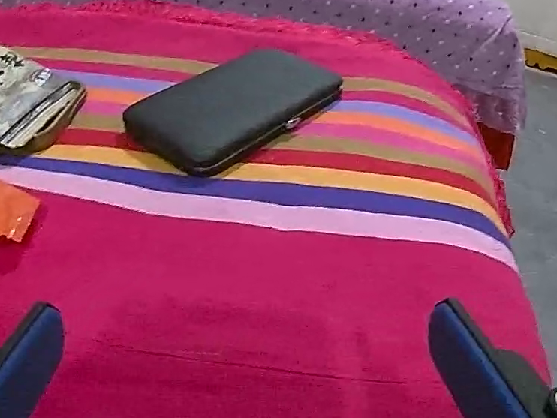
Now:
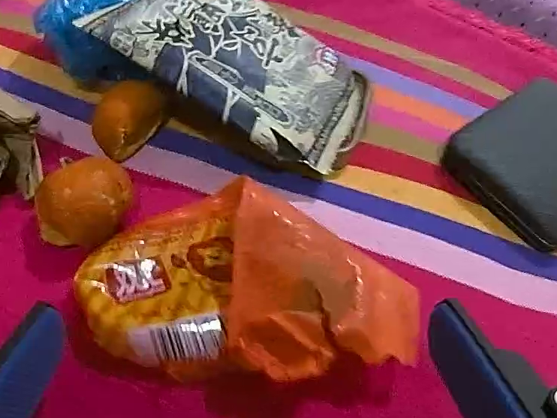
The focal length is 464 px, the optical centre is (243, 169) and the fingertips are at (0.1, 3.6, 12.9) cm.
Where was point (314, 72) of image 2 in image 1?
[25, 86]
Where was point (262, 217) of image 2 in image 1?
out of view
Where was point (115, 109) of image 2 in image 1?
out of view
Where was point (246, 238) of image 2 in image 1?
out of view
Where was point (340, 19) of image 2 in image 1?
[85, 47]
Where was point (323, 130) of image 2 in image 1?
[20, 121]
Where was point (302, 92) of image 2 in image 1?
[8, 100]
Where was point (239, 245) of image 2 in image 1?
out of view
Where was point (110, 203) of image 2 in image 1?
out of view
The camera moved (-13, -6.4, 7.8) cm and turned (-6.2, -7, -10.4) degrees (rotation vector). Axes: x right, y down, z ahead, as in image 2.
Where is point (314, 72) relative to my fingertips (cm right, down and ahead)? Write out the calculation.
Match in image 1: (25, 86)
Lens distortion: too large to triangulate
Estimated depth ≈ 21.4 cm
Right of the camera = (x - centre x) × depth / focal length = (314 - 243) × 21.4 / 464 = 3.3 cm
Down from the camera = (y - centre y) × depth / focal length = (72 - 169) × 21.4 / 464 = -4.5 cm
Offset = (right, down, depth) - fingertips = (3.3, -4.5, 21.4) - (0.1, 3.6, 12.9) = (3.2, -8.1, 8.5) cm
If I closed now, would that point be between the fingertips? no
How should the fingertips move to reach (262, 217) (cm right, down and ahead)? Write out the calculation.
Match in image 1: out of view, so can't triangulate
Estimated depth ≈ 14.7 cm
Right of the camera = (x - centre x) × depth / focal length = (262 - 243) × 14.7 / 464 = 0.6 cm
Down from the camera = (y - centre y) × depth / focal length = (217 - 169) × 14.7 / 464 = 1.5 cm
Offset = (right, down, depth) - fingertips = (0.6, 1.5, 14.7) - (0.1, 3.6, 12.9) = (0.5, -2.1, 1.8) cm
If I closed now, would that point be between the fingertips? no
